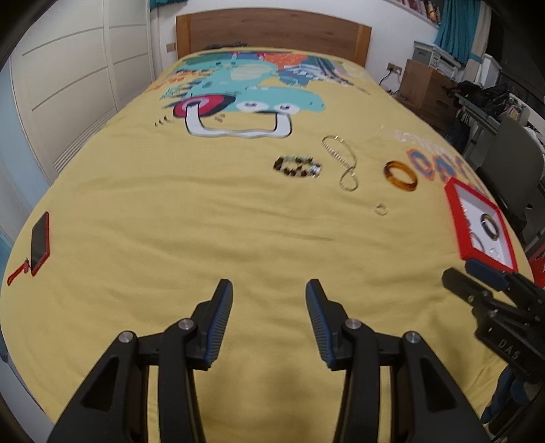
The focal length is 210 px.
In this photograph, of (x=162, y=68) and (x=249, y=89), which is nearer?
(x=249, y=89)

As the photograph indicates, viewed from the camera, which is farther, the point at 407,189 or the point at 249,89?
the point at 249,89

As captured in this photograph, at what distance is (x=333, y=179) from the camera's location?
320mm

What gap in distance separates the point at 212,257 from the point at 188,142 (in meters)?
0.275

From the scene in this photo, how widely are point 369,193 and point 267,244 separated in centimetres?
18.9

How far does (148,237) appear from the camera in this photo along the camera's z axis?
24.5cm

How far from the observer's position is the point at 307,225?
0.267 meters

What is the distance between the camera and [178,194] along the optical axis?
0.289 meters

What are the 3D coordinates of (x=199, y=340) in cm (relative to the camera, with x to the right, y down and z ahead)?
(-2.7, 4.3, 7.0)

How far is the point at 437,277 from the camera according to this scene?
221 millimetres

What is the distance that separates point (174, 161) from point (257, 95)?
1.282 ft

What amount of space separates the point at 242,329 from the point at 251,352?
2.6 centimetres

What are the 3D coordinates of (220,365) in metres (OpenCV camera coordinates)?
(-0.047, 0.130, 0.168)

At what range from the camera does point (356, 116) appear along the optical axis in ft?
1.683

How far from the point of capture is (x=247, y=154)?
0.348m

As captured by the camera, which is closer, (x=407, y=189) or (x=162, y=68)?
(x=407, y=189)

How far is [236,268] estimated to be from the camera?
0.229m
